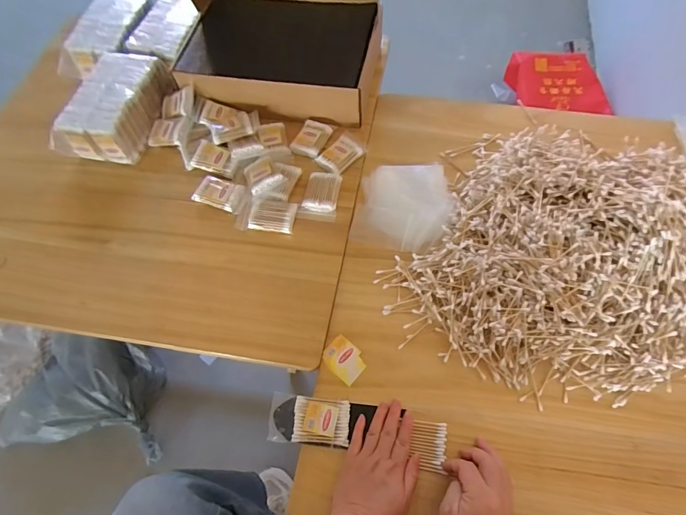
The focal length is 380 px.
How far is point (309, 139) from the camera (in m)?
0.707
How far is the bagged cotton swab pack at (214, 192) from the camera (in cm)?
67.2
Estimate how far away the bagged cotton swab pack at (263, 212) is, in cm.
64.8
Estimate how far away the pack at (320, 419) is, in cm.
51.7
